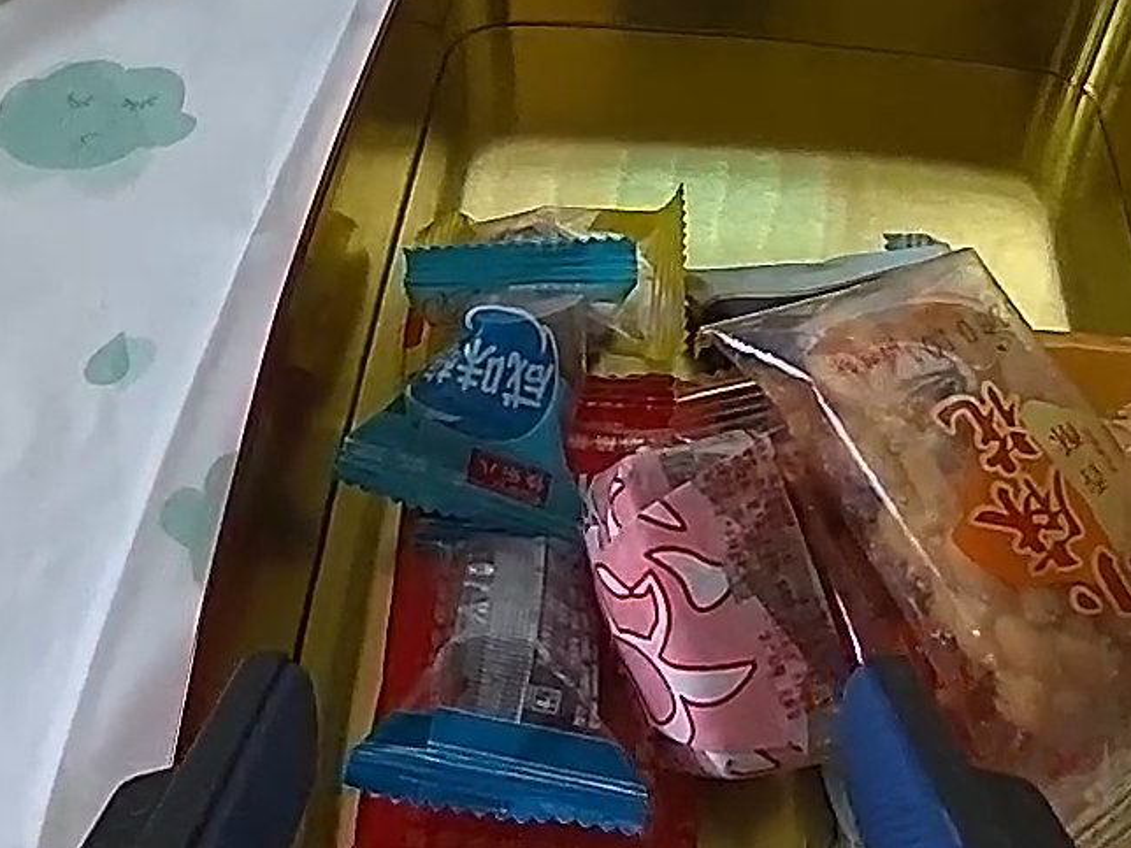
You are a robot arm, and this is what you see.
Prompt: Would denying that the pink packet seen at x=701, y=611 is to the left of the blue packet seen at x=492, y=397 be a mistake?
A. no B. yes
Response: A

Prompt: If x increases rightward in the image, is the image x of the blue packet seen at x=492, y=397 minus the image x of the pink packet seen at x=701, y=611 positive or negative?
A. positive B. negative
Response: B

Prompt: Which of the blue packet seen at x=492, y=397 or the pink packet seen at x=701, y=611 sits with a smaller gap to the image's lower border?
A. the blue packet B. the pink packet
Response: B

